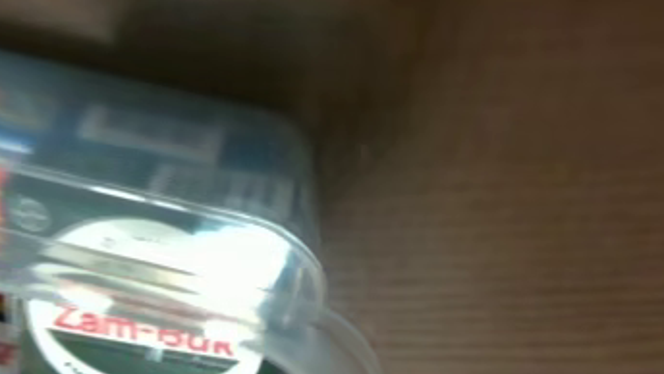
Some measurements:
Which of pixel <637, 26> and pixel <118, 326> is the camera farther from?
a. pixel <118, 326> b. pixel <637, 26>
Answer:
b.
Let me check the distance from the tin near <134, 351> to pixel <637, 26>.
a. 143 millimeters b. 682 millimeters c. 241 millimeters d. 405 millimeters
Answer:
a.
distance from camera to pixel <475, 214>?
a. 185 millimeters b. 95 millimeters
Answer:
a.
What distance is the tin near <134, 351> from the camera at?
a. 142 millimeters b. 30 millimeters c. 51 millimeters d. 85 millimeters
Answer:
a.
